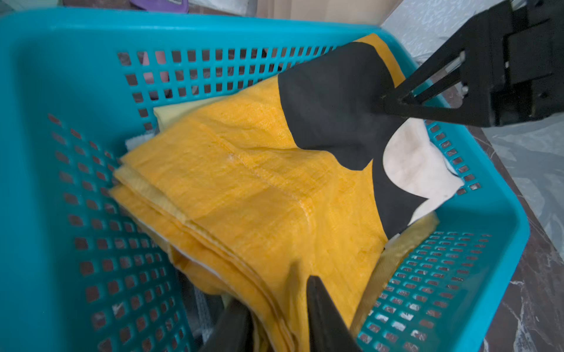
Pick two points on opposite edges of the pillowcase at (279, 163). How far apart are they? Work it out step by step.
Real size ≈ 18.7 cm
Edges: (232, 95), (365, 289)
Size in pixels = √((365 − 232)² + (289 − 95)²) = 235 px
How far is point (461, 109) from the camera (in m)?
0.146
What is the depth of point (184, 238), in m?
0.095
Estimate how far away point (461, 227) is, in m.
0.210
